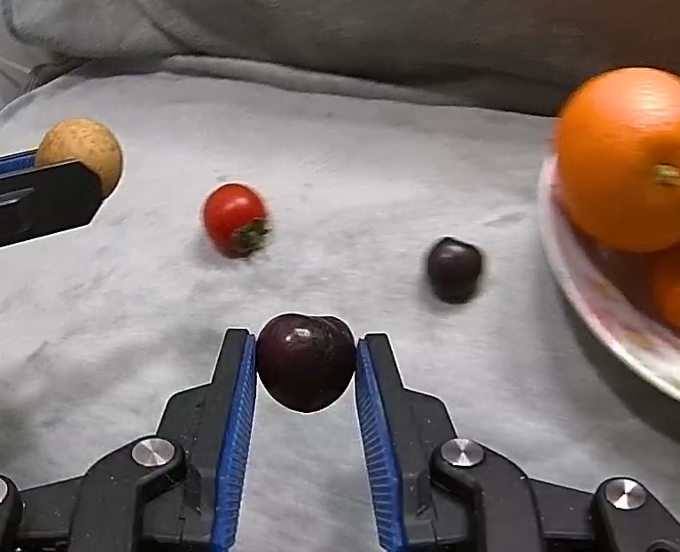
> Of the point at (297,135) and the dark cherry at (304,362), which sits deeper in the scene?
The point at (297,135)
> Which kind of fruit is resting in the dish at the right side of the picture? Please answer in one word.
Orange
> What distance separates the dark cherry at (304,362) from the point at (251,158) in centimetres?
20.9 cm
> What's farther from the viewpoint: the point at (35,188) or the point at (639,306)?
The point at (639,306)
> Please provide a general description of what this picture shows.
A black gripper with blue-lined jaws holds a dark round fruit above a grey cloth surface, with a small red tomato, another dark fruit, a tan round fruit held by a second gripper, and a dish of oranges nearby.
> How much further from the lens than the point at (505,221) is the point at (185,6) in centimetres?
10.7 cm
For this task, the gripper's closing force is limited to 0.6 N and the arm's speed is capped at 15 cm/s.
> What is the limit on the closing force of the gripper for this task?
0.6 N
